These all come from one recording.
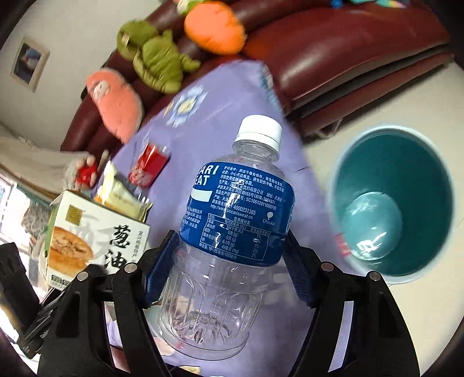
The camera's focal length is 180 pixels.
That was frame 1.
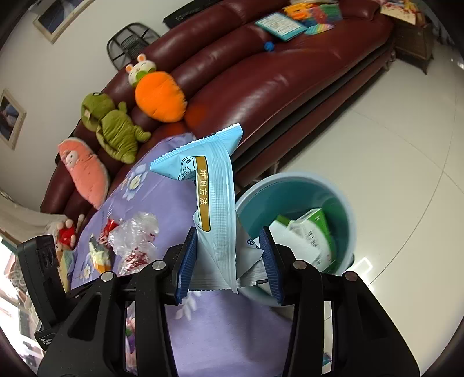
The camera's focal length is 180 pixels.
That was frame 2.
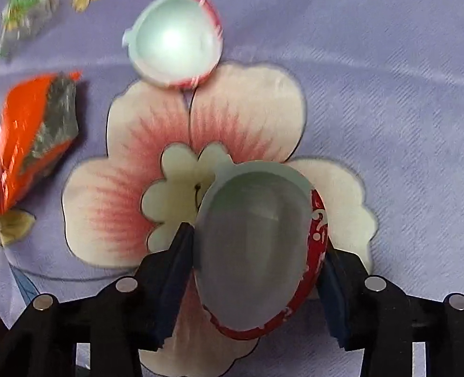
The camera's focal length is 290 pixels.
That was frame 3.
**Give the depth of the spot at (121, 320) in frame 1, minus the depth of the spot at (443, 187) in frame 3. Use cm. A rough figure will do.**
-8 centimetres

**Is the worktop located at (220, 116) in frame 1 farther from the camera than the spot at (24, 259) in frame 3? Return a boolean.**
true

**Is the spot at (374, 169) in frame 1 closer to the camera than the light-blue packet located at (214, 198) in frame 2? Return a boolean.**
false

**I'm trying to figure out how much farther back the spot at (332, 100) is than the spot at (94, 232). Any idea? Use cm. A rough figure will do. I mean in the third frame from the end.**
around 33 centimetres

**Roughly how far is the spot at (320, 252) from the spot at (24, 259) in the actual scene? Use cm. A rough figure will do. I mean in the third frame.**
around 18 centimetres

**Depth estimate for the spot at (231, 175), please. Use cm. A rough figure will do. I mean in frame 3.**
around 11 centimetres

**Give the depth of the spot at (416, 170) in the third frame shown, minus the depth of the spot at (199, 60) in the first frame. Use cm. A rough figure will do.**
-60 centimetres

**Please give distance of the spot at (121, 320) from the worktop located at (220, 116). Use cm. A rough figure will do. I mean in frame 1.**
around 33 centimetres

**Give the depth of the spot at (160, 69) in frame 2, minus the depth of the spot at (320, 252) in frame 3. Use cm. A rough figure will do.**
75 centimetres

